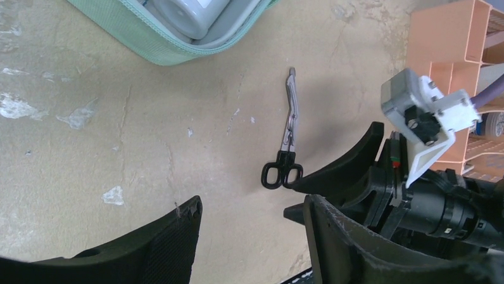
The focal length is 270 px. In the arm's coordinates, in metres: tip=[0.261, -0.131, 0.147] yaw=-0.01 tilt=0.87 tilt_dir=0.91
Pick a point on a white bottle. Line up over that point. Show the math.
White bottle: pixel (190, 15)
Going straight down, the gripper lands at: (177, 159)
Gap right in the picture: about -0.003 m
Gap up in the picture: about 0.113 m
Picture right, in the arm's axes = (cos(yaw), sin(yaw)) = (cos(-0.01), sin(-0.01)) = (1.000, -0.010)
Picture up, in the arm's axes = (-sin(yaw), cos(yaw)) = (0.010, 1.000)
Move = gap right * picture right + gap up * picture up = -0.003 * (1.000, -0.010) + 0.113 * (0.010, 1.000) = (-0.002, 0.113) m
Target = tip + move = (0.261, -0.131) + (-0.002, 0.113) = (0.259, -0.018) m
Length of the move = sqrt((-0.002)^2 + 0.113^2) = 0.113 m
Lined up already (within 0.02 m)? 0.113 >= 0.02, so no
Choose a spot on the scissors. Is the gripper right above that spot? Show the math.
Scissors: pixel (284, 165)
Going straight down, the gripper lands at: (177, 159)
Gap right in the picture: about 0.128 m
Gap up in the picture: about -0.021 m
Picture right, in the arm's axes = (cos(yaw), sin(yaw)) = (cos(-0.01), sin(-0.01)) = (1.000, -0.010)
Picture up, in the arm's axes = (-sin(yaw), cos(yaw)) = (0.010, 1.000)
Move = gap right * picture right + gap up * picture up = 0.128 * (1.000, -0.010) + (-0.021) * (0.010, 1.000) = (0.128, -0.022) m
Target = tip + move = (0.261, -0.131) + (0.128, -0.022) = (0.389, -0.153) m
Length of the move = sqrt(0.128^2 + (-0.022)^2) = 0.130 m
Lined up (within 0.02 m)? 0.130 >= 0.02, so no
